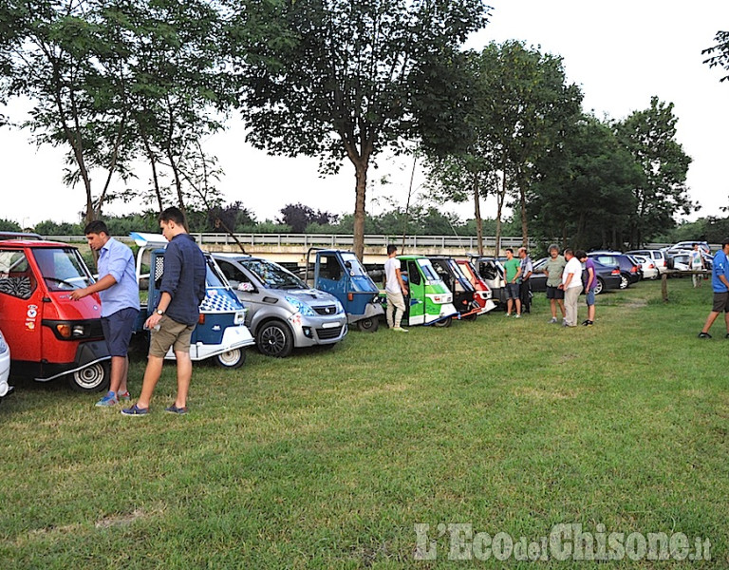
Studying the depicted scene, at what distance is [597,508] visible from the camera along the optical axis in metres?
4.24

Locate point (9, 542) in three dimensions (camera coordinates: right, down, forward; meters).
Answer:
(-2.02, 1.47, 3.75)

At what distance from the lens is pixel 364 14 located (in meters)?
18.7

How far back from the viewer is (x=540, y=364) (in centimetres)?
973

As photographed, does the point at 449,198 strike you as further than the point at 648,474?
Yes

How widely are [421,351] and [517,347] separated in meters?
1.78

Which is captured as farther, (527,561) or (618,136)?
(618,136)

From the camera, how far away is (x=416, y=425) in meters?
6.21

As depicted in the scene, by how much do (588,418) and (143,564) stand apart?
4461 millimetres

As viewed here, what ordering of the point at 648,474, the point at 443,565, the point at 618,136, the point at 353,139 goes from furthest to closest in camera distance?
1. the point at 618,136
2. the point at 353,139
3. the point at 648,474
4. the point at 443,565

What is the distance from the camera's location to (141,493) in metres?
4.48

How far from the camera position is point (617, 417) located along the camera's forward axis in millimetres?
6461

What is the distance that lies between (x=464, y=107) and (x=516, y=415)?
1561 centimetres

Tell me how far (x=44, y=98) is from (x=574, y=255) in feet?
40.1

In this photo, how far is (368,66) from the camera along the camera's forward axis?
19.6 metres

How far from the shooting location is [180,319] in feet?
20.9

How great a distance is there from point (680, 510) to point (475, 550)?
1467mm

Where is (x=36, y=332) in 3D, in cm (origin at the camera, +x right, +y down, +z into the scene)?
(-352, 51, 706)

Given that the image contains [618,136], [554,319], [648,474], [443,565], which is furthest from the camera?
[618,136]

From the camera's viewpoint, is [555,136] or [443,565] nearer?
[443,565]

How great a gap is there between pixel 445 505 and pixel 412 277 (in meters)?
10.3

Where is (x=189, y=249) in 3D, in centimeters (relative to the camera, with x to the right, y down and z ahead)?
(-170, -34, 638)

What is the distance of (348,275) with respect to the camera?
1330cm
